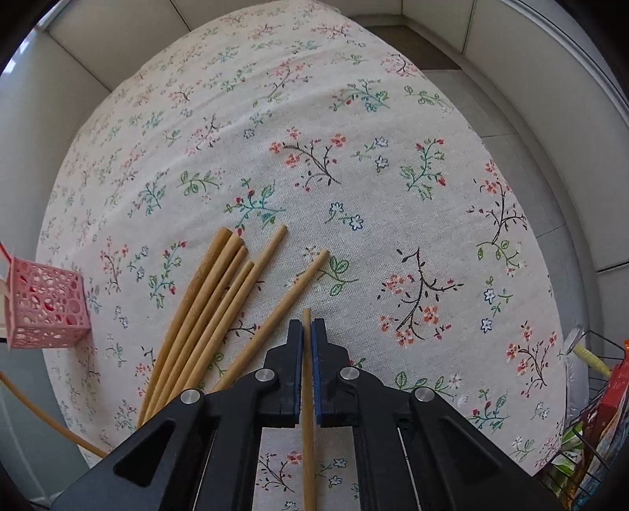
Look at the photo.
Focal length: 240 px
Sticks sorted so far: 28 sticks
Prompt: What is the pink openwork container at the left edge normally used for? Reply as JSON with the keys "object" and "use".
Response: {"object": "pink openwork basket", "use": "holding or carrying small items"}

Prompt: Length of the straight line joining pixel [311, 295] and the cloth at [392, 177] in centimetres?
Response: 9.1

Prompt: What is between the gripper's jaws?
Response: a thin wooden stick

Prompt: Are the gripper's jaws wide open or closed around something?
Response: The jaws are closed around something thin.

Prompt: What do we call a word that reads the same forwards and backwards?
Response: It is called a palindrome.

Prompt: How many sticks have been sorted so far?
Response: 28 sticks

